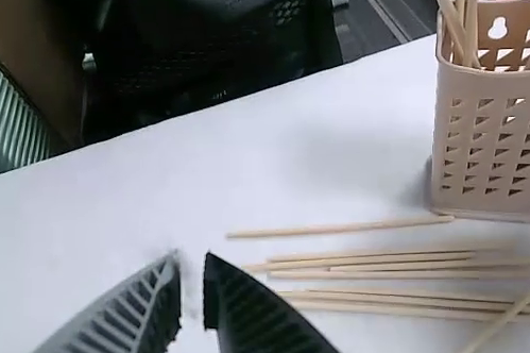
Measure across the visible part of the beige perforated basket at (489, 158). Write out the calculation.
Actual span ≈ 17.0 cm
Edge pixels: (489, 1), (489, 218)
Span in pixels = 218 − 1 = 217 px
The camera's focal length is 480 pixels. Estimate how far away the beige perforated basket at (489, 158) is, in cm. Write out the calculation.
Depth = focal length × actual span / span in pixels = 480 × 17.0 / 217 = 37.6 cm
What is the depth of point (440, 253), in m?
0.384
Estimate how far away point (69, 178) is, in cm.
56.3
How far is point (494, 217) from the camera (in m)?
0.390
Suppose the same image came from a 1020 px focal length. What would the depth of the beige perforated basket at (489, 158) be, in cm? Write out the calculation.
Depth = focal length × actual span / span in pixels = 1020 × 17.0 / 217 = 79.9 cm
